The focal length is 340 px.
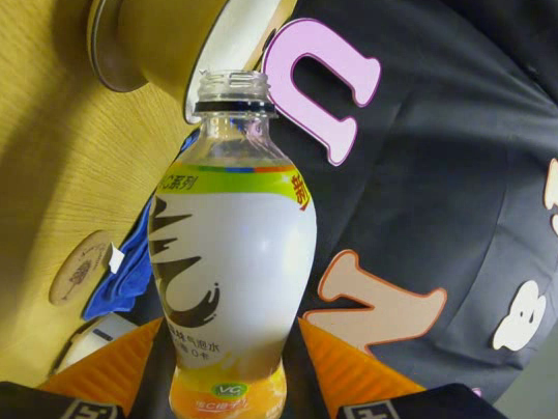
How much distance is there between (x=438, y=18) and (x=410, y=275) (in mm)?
701

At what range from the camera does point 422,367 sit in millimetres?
719

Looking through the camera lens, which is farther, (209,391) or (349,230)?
(349,230)

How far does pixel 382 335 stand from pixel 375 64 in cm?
67.8

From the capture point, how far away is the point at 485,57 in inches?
24.88

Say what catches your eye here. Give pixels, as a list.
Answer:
- water bottle (232, 260)
- teacup (202, 26)

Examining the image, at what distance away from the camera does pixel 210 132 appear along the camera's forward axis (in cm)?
10.6

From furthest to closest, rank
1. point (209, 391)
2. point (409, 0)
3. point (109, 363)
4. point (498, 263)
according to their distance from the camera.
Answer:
point (498, 263) → point (409, 0) → point (209, 391) → point (109, 363)

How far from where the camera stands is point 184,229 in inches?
3.81

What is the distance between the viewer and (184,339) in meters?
0.11

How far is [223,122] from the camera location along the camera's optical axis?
0.345 feet

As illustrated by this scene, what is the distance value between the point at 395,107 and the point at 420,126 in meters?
0.08

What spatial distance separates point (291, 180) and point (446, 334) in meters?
0.86

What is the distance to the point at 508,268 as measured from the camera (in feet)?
2.49

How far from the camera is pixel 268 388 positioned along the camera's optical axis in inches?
4.91

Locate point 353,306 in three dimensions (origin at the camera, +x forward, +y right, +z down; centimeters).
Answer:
(68.3, 16.6, 24.0)

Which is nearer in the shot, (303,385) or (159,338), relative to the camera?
(303,385)

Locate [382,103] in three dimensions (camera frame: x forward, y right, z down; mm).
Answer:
(676, 237, -258)
